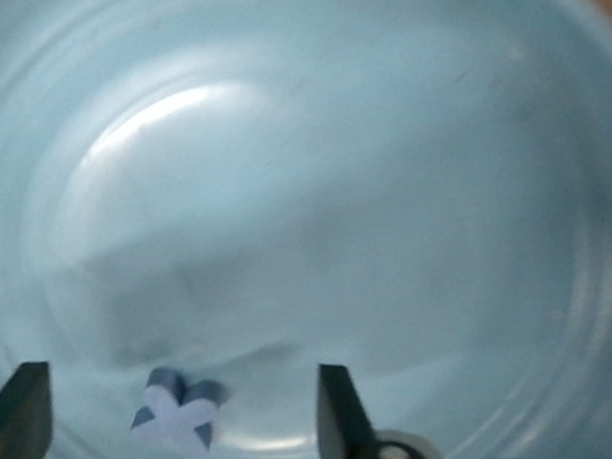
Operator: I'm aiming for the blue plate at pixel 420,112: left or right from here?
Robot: right
